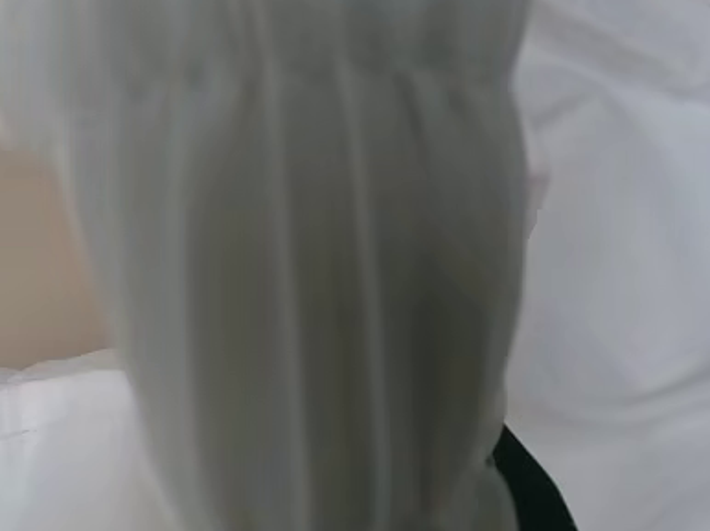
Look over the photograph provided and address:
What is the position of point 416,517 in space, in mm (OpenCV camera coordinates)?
(5, 21, 61)

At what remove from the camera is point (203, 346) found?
5.8 cm

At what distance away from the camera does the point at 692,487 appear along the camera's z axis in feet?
0.581

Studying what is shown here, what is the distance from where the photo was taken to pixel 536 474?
0.078 meters

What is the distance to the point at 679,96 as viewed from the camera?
0.218 meters

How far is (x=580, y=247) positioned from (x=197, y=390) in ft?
0.548

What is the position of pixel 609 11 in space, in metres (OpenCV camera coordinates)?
(0.076, -0.076, 0.231)

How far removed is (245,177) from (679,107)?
192 millimetres

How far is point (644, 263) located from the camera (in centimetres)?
20.2

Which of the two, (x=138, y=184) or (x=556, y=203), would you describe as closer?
(x=138, y=184)

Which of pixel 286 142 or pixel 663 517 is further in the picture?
pixel 663 517

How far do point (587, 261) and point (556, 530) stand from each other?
0.142 metres

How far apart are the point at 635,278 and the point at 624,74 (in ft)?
0.211

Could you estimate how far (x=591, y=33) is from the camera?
0.231 metres

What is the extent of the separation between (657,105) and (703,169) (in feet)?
0.077

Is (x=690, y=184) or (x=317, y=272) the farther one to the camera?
(x=690, y=184)

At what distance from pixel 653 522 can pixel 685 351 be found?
43 millimetres

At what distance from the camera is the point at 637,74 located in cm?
22.4

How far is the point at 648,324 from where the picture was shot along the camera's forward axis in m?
0.195

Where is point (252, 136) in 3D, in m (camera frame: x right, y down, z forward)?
(-0.008, -0.010, 0.057)

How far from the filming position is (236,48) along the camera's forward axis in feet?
0.197
